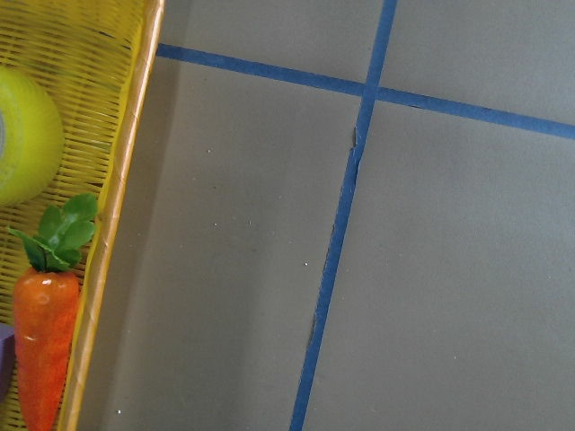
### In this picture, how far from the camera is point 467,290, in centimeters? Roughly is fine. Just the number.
33

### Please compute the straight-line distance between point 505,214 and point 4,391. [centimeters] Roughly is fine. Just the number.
41

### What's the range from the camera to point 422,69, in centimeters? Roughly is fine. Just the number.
32

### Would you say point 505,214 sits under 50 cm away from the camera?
Yes

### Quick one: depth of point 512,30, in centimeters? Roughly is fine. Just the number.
32

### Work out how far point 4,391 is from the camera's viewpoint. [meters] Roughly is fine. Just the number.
0.32

